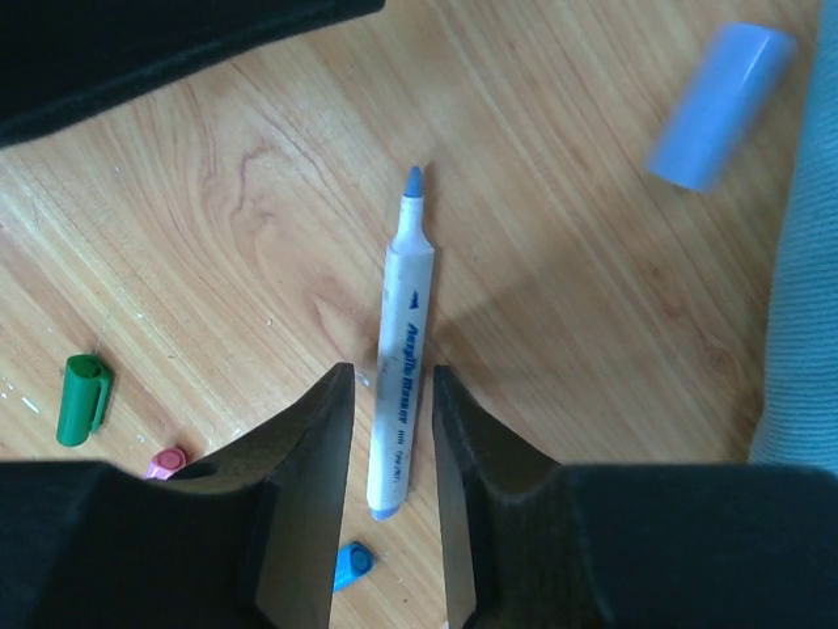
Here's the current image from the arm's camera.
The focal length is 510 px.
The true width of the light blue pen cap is 16 mm.
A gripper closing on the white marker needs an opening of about 13 mm.
